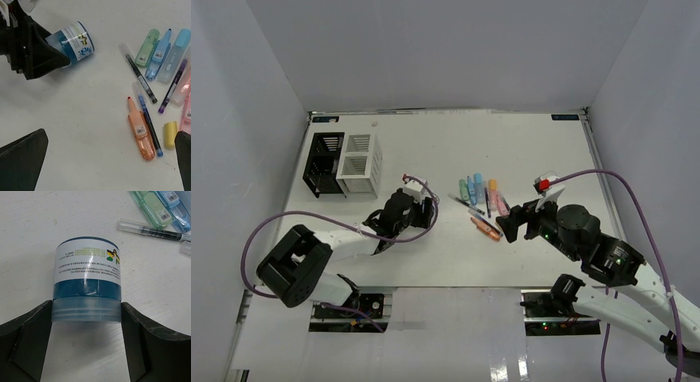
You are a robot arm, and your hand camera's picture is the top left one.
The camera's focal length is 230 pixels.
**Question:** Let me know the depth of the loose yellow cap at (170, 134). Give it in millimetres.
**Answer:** 363 mm, roughly.

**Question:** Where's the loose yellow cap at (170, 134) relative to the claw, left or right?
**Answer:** The loose yellow cap at (170, 134)? right.

